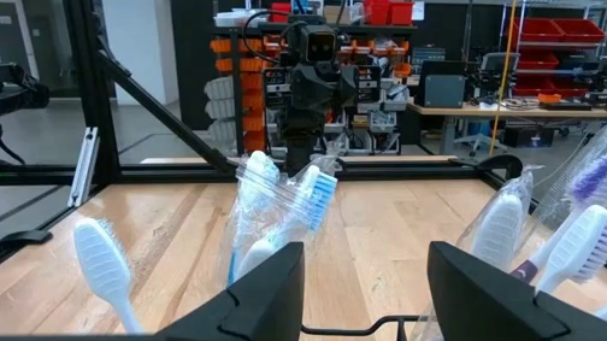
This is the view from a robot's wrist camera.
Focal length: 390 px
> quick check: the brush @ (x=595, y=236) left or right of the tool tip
right
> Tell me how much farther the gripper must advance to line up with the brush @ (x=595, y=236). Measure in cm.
3.2
